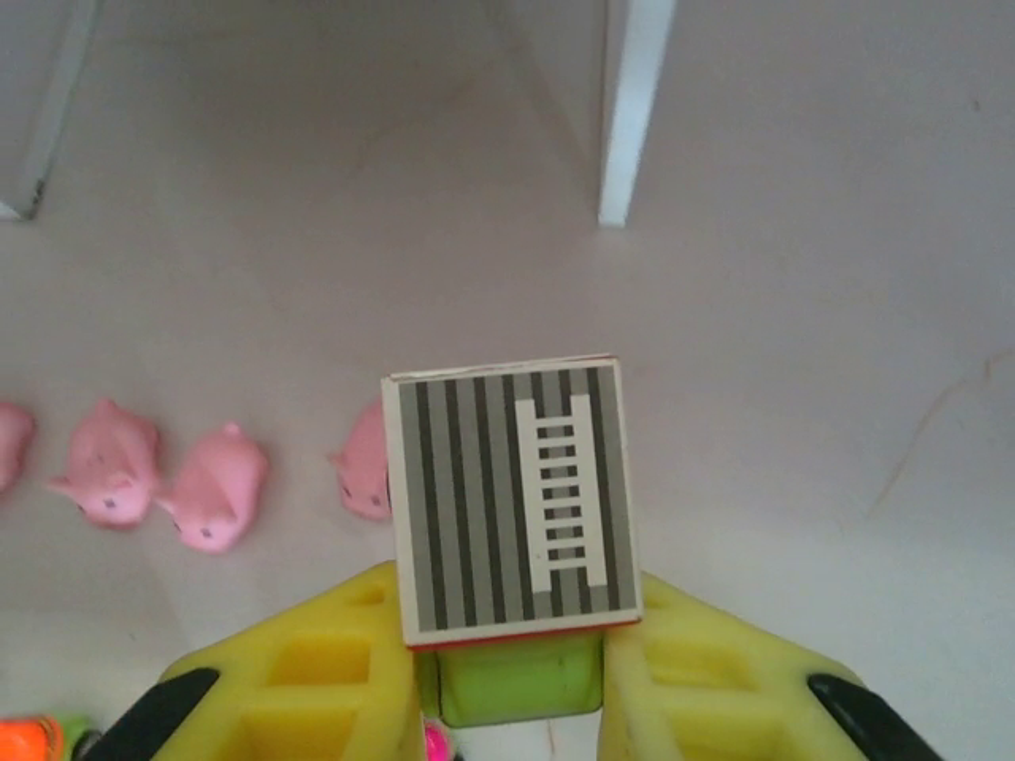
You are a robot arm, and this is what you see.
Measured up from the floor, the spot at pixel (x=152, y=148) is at 0.0 in.
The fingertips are 6.0 in off the floor.
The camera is 9.9 in above the floor.
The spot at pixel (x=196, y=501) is 1.0 in above the floor.
